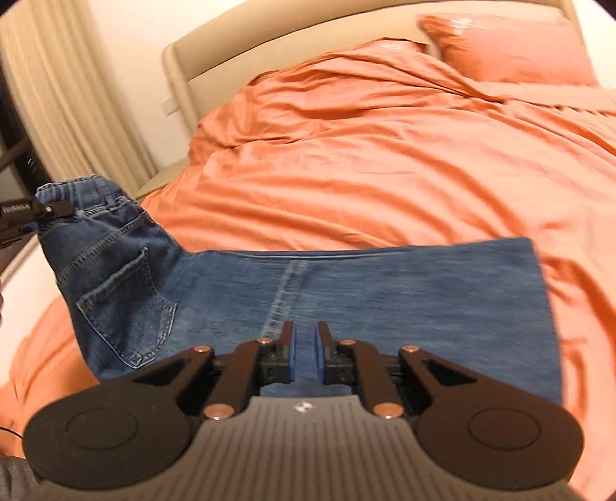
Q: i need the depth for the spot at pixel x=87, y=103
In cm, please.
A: Somewhere near 102.0 centimetres.
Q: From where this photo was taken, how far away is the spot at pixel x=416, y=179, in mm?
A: I'd say 385 millimetres.
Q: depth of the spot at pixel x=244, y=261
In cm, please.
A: The spot at pixel x=244, y=261 sits about 36.5 centimetres away.
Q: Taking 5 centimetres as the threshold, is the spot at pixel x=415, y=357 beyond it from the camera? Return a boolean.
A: true
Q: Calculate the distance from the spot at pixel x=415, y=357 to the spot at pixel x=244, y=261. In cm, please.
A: I'd say 30.4 centimetres.
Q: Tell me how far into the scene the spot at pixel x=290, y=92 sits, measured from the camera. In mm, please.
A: About 769 millimetres from the camera.
